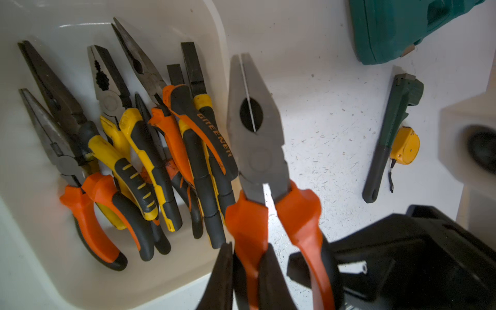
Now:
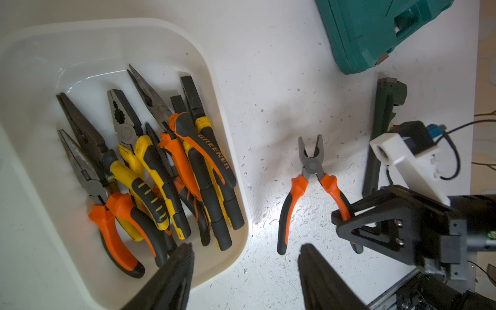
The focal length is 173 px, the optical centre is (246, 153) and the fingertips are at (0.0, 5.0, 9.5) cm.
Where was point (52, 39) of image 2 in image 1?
out of view
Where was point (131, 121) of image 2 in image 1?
[117, 89]
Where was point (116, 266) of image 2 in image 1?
[93, 256]
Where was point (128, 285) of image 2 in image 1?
[106, 278]
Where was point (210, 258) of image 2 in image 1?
[201, 254]
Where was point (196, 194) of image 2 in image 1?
[191, 182]
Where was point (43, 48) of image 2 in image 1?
out of view
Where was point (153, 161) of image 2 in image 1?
[143, 140]
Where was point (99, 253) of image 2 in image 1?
[72, 241]
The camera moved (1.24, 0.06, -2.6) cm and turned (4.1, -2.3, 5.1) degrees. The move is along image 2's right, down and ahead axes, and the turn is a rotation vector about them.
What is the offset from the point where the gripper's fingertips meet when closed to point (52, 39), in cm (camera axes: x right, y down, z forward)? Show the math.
In image 1: out of view, so can't triangulate
Depth by eye: about 13.2 cm
Right of the camera: about -14.9 cm
Down from the camera: about -8.2 cm
Offset = (right, down, depth) - fingertips = (-14.9, -8.2, 13.2) - (0.0, 5.0, 9.5) = (-14.9, -13.2, 3.7) cm
Would the fingertips close on that exact spot? no
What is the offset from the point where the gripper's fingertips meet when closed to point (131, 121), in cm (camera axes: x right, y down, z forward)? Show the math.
In image 1: (117, 89)
Lens distortion: small
Corrected for the turn = (117, 89) rotated by (-4.1, 2.3, -5.1) degrees = (126, 115)
Disparity in y = 115 - 121 = -6 px, too small to triangulate
Depth by eye: about 18.3 cm
Right of the camera: about -12.2 cm
Down from the camera: about -3.2 cm
Offset = (right, down, depth) - fingertips = (-12.2, -3.2, 18.3) - (0.0, 5.0, 9.5) = (-12.2, -8.2, 8.8) cm
Would the fingertips close on that exact spot? no
